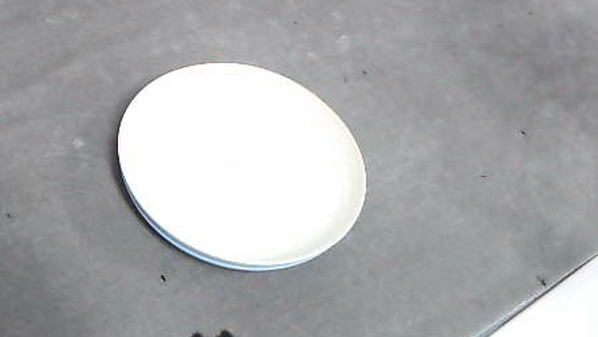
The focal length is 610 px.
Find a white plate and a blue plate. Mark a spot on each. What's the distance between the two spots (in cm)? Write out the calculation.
White plate: at (242, 164), depth ~ 50.9 cm
Blue plate: at (176, 243), depth ~ 46.5 cm
Gap across the image ~ 8.2 cm
Depth gap = 50.9 - 46.5 = 4.4 cm
Straight-line distance = sqrt(gap across the image**2 + depth gap**2) = sqrt(8.2**2 + 4.4**2) = 9.3 cm
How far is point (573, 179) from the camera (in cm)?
57.8
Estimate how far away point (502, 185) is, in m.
0.56
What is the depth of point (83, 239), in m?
0.45
